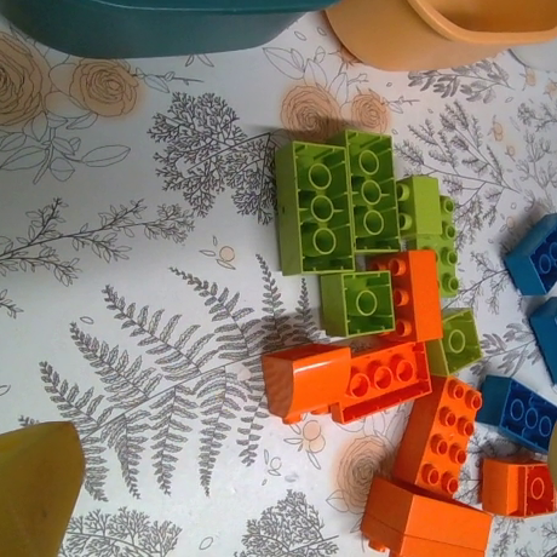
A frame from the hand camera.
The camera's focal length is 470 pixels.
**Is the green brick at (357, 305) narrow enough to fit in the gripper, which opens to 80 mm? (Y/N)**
Y.

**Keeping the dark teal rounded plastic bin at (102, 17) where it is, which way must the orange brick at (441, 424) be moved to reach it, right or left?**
Left.

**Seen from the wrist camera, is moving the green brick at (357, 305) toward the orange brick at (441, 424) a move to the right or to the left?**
Right.

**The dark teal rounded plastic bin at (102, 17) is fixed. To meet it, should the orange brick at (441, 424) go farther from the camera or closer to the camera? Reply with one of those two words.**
Closer.

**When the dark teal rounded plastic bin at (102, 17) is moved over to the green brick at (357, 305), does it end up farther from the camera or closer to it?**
Farther.

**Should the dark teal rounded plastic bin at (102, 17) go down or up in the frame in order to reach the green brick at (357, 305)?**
Down.

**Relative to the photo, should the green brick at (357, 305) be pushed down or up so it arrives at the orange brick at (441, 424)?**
Down.

